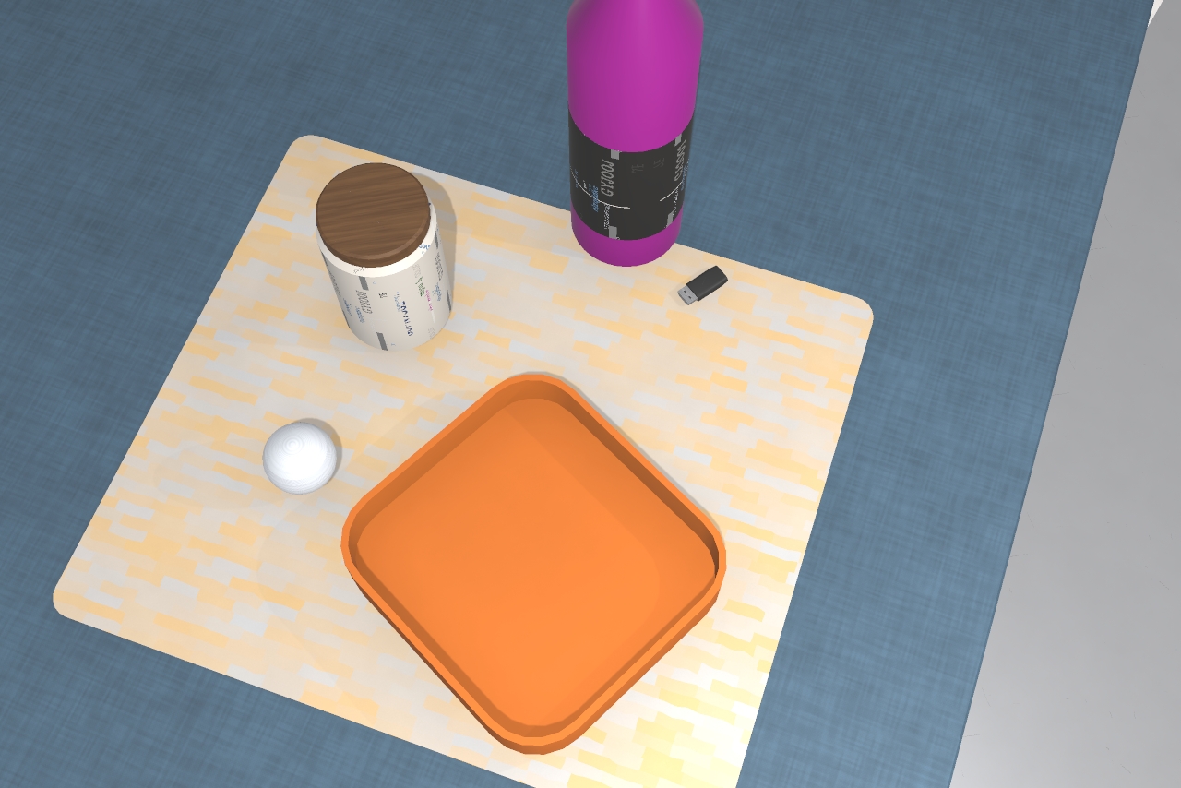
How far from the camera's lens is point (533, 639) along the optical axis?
918 mm

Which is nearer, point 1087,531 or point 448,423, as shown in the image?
point 448,423

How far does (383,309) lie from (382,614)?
0.214m

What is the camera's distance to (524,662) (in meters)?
0.912

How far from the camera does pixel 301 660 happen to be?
3.004ft

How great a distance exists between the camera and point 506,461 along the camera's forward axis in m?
0.973

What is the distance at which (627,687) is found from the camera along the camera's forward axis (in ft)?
2.944

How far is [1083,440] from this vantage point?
1941mm

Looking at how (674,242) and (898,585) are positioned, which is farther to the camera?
(674,242)

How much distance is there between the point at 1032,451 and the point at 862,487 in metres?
0.131

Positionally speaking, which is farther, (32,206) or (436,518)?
(32,206)

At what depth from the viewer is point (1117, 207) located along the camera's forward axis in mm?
2106

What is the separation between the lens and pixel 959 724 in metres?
0.899

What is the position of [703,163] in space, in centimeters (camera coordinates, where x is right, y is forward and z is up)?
(9.2, 108.6, 18.8)

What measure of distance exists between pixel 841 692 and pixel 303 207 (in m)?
0.559

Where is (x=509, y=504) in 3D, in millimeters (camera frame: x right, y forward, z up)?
(-58, 960, -80)

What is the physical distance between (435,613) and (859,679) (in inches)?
11.65
